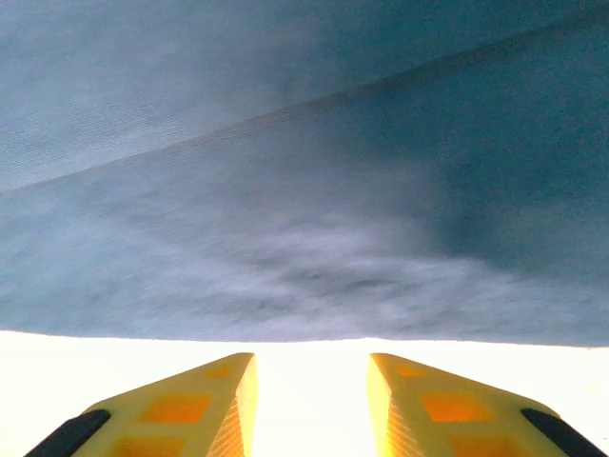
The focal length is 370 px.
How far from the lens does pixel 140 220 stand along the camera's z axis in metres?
0.142

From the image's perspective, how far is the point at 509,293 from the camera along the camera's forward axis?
109 mm

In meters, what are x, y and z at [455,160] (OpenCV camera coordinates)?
(0.039, -0.019, 0.097)

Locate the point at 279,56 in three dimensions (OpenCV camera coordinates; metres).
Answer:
(-0.007, -0.047, 0.099)

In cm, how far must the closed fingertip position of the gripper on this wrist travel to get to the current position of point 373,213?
4.8

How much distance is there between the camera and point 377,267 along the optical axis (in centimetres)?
11.8

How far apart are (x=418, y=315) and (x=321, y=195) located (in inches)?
2.00

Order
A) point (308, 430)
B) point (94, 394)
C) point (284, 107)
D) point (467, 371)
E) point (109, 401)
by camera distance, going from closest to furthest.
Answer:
point (109, 401), point (284, 107), point (467, 371), point (308, 430), point (94, 394)

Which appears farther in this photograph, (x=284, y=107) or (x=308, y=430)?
(x=308, y=430)

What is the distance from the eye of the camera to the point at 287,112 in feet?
0.344

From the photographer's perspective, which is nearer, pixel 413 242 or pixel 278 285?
pixel 413 242

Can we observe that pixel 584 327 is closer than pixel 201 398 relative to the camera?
No

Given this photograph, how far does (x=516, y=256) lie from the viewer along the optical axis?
10.3cm

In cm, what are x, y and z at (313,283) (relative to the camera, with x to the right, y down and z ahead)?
(0.3, 1.8, 13.0)

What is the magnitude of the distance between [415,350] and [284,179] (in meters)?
0.074

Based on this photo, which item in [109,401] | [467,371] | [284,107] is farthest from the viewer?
[467,371]

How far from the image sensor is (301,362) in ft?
0.491

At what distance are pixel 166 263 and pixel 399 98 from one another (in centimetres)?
10.6

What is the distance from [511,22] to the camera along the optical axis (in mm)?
80

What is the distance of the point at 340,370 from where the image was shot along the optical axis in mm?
145

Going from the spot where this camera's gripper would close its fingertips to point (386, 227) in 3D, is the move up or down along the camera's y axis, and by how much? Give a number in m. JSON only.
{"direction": "up", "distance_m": 0.036}

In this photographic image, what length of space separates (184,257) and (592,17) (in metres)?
0.136

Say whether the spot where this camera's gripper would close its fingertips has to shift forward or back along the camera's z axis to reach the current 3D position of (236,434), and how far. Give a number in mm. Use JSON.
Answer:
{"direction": "back", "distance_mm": 22}

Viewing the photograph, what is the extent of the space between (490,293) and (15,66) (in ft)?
0.569

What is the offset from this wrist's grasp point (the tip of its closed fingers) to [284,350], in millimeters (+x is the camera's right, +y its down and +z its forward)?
(-10, 13, 57)

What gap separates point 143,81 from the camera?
115mm

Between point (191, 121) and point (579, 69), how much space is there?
101 millimetres
